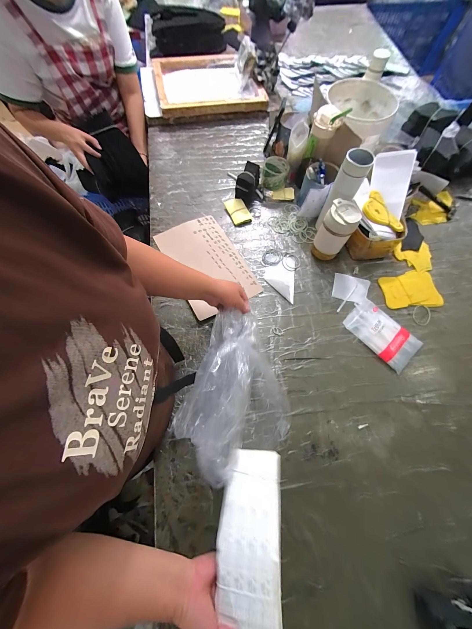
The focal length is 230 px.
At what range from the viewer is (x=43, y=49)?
0.672 meters

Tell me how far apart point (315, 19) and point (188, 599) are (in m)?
2.060

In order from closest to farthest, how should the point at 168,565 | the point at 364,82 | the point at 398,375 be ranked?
the point at 168,565
the point at 398,375
the point at 364,82

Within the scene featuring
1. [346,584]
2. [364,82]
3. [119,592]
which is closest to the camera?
[119,592]

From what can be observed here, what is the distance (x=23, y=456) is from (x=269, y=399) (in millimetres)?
443

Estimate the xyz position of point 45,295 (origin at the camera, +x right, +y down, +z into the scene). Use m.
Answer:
(-0.159, -0.016, 0.191)

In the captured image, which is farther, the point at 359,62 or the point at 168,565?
the point at 359,62

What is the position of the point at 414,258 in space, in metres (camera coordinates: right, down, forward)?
(0.532, -0.167, 0.683)

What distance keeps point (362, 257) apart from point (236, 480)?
0.648m

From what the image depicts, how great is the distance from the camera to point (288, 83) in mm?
1013

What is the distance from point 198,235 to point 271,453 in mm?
603

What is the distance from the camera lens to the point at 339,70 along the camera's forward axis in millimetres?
1001

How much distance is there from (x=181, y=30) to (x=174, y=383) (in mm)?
1535

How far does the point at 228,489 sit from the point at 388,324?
53.2 centimetres

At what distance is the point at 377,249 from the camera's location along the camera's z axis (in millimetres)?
631

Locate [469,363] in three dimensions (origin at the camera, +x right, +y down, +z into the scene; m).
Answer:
(0.580, 0.122, 0.569)

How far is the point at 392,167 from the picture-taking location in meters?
0.640

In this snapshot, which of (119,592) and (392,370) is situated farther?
(392,370)

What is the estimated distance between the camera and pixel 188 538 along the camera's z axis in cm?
43.0

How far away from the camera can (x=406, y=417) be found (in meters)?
0.522

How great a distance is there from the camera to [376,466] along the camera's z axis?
484 millimetres

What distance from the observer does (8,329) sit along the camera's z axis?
169mm

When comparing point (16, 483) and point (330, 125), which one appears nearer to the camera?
point (16, 483)
